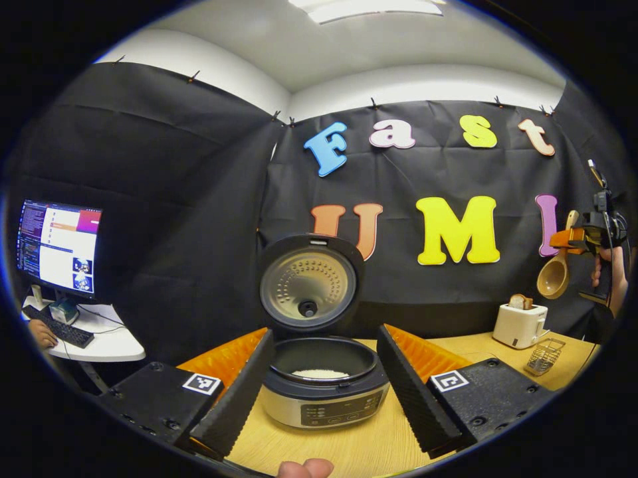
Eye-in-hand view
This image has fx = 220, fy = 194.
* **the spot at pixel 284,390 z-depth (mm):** 216
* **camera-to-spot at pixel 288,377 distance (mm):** 247
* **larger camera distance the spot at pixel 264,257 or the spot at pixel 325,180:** spot at pixel 325,180
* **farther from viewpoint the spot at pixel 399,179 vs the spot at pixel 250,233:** spot at pixel 250,233
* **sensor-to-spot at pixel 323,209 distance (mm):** 982
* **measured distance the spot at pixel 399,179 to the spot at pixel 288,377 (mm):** 889
